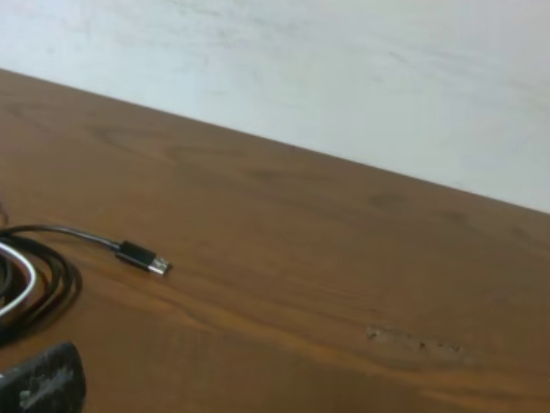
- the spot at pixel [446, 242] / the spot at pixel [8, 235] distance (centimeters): 38.7
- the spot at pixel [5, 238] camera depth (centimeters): 36.4
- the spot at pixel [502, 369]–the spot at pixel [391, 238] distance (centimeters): 16.9
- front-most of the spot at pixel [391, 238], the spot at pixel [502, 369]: spot at pixel [502, 369]
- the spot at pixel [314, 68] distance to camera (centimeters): 57.7
